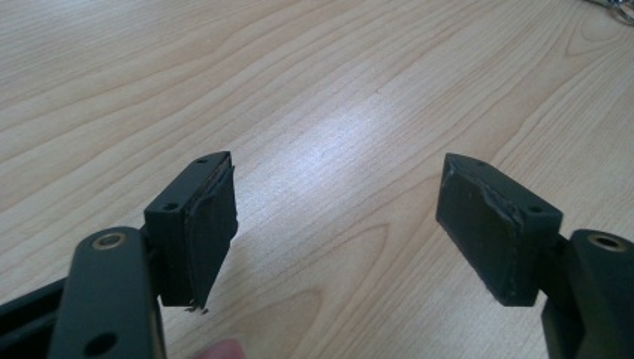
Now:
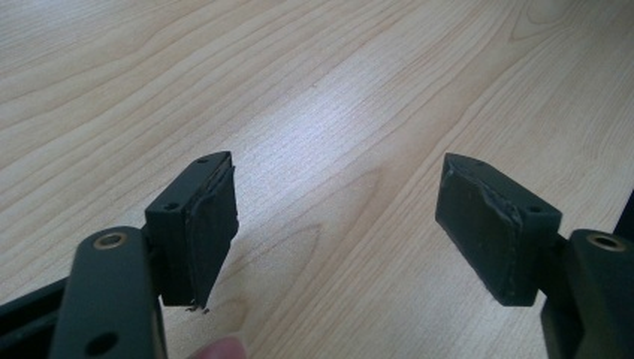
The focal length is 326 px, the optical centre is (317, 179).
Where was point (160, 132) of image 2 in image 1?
[236, 128]
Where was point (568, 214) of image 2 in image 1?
[632, 230]
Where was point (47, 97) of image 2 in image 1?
[133, 92]
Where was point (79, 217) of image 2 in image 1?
hidden
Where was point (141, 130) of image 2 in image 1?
[218, 126]
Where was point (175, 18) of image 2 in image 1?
[247, 23]
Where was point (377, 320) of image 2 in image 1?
[444, 321]
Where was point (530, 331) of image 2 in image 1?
hidden
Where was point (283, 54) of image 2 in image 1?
[347, 61]
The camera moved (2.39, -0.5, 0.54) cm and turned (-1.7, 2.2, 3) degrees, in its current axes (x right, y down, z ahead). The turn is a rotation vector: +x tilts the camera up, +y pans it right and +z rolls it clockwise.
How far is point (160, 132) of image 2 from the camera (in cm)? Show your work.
Same point in image 1: (236, 128)
Lens distortion: small
Without the rotation = (236, 128) rotated by (1.7, -2.2, -3) degrees = (219, 122)
Parallax in x = 219 - 160 = 59 px
Pixels from centre = 219 - 317 = -98 px
Depth = (focal length * move right - pixels from centre * move ahead) / parallax = (326 * 2.39 - (-98) * 0.54) / 59 = (779.14 - (-52.92)) / 59 = 832.06 / 59 = 14.1 cm
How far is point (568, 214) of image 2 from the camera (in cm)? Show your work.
Same point in image 1: (632, 230)
Lens distortion: small
Without the rotation = (632, 230) rotated by (1.7, -2.2, -3) degrees = (610, 203)
Parallax in x = 610 - 568 = 42 px
Pixels from centre = 610 - 317 = 293 px
Depth = (focal length * move right - pixels from centre * move ahead) / parallax = (326 * 2.39 - 293 * 0.54) / 42 = (779.14 - 158.22) / 42 = 620.92 / 42 = 14.8 cm
